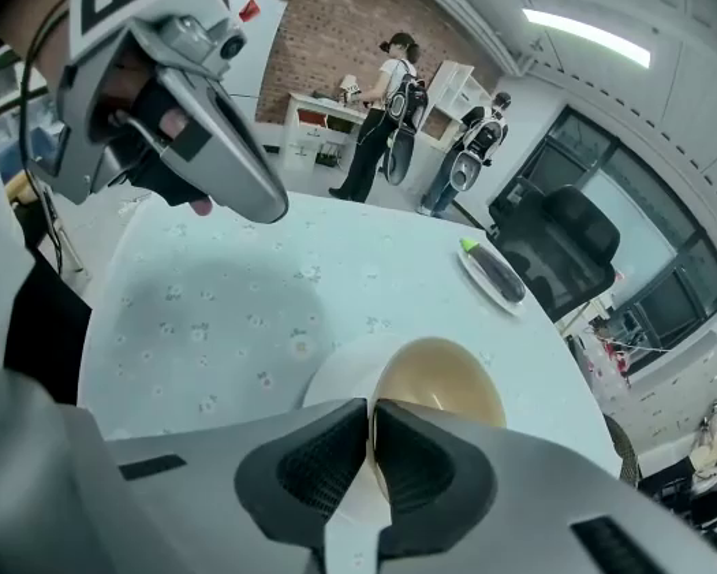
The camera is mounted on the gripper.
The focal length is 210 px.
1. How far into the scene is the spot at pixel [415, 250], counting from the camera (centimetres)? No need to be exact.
32 centimetres
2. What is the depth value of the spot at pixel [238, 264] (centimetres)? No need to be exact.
19 centimetres
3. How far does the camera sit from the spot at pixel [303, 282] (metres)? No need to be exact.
0.21 metres
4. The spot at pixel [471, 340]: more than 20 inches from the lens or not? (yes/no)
no
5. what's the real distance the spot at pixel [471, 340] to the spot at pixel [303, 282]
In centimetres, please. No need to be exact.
22 centimetres
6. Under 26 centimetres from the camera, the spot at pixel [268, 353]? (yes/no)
yes
